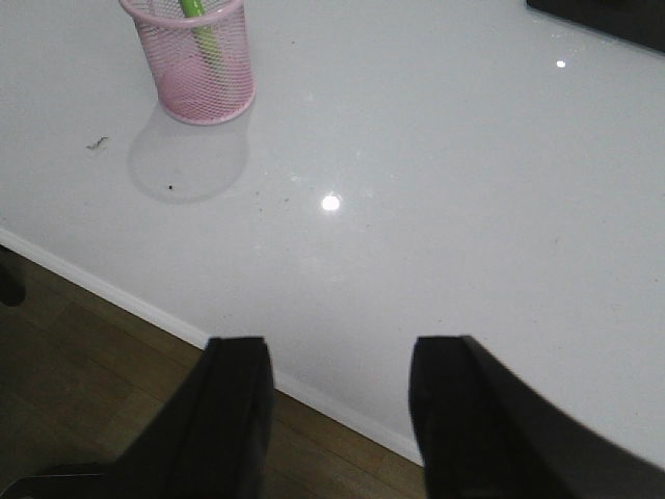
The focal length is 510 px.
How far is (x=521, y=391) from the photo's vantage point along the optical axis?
0.287 ft

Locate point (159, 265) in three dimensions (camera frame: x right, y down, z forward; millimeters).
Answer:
(-119, 20, 359)

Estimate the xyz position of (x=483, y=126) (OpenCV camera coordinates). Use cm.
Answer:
(13.0, -9.4, 43.4)

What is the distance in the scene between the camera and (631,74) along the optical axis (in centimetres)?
47.0

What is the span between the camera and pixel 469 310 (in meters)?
0.348

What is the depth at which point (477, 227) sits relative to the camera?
38.3cm

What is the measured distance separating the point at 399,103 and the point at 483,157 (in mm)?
87

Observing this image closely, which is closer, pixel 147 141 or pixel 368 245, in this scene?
pixel 368 245

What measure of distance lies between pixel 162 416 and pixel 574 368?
310mm

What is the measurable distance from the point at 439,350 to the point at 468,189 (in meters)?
0.312

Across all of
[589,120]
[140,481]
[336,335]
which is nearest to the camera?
[140,481]

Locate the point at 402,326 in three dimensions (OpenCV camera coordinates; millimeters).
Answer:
(49, 60, 341)

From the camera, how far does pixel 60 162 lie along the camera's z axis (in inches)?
15.83

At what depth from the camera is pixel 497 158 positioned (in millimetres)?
417

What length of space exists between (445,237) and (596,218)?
118 mm

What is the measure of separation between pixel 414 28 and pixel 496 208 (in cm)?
21.0

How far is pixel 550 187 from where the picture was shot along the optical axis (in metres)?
0.403

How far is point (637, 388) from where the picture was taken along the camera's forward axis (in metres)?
0.325

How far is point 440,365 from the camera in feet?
0.333

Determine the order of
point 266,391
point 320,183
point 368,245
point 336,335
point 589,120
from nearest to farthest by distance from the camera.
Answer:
point 266,391
point 336,335
point 368,245
point 320,183
point 589,120

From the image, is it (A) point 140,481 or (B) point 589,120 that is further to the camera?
(B) point 589,120

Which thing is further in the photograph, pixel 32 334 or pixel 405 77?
pixel 32 334

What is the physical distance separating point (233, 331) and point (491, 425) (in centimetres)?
27.0
